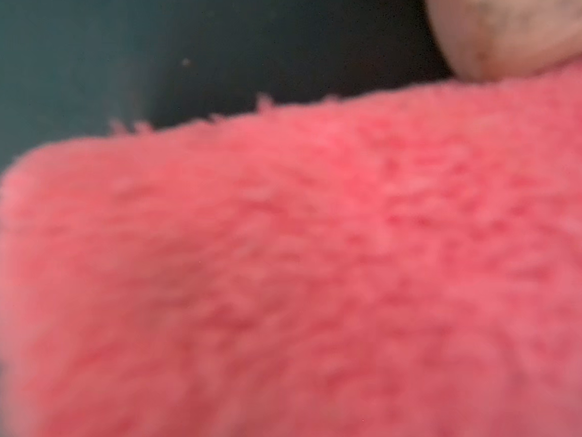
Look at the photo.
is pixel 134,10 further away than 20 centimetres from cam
no
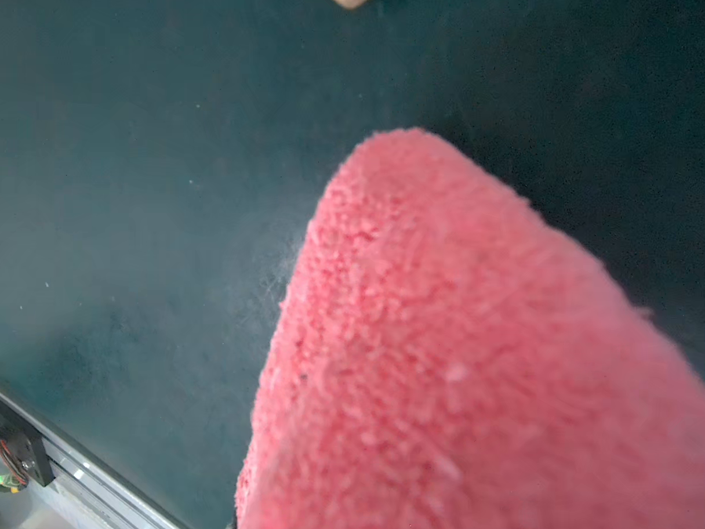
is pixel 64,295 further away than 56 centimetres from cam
no
